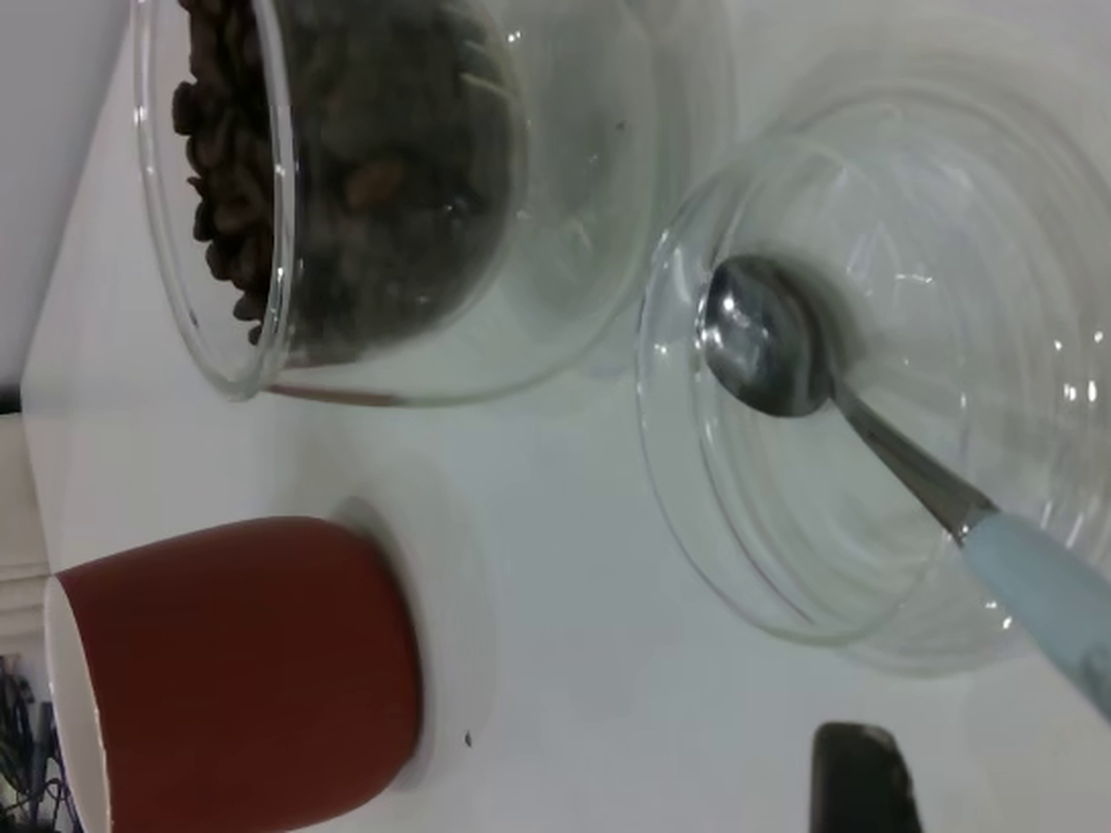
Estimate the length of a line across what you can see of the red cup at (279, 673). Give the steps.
True span ≈ 11.3 cm
Edge pixels: (58, 718), (414, 647)
Apparent span = √((414 − 58)² + (718 − 647)²) = 363 px
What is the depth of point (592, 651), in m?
0.285
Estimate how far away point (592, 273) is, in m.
0.264
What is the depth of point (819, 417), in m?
0.212
